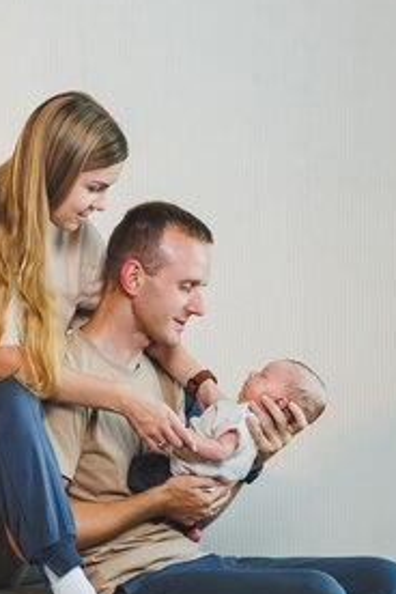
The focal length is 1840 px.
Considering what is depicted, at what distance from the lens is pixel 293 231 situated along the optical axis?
3.69 m

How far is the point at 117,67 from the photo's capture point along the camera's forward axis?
3585mm

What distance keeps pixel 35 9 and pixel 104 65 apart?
0.55 ft

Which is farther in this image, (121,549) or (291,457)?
(291,457)

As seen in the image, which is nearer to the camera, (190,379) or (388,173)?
(190,379)

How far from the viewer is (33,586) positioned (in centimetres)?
306

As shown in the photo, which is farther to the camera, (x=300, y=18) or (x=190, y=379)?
(x=300, y=18)

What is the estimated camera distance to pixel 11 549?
9.82 feet

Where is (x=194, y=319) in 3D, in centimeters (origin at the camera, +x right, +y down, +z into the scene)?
(-1, 4, 359)

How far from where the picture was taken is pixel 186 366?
302cm

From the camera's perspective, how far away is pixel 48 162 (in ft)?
9.33

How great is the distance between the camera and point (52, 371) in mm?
2734

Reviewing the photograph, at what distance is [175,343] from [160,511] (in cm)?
30

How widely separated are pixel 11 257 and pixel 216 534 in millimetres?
1042

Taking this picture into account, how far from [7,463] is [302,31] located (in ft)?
4.68

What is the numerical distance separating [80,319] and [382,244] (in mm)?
882

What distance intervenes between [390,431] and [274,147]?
0.62 meters

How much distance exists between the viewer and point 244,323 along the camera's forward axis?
3651 millimetres

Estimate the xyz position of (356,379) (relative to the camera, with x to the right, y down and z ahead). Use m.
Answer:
(0.32, 0.17, 3.71)

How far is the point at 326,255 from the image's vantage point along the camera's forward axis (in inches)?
146

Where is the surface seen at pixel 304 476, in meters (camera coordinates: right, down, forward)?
(0.21, 0.36, 3.69)
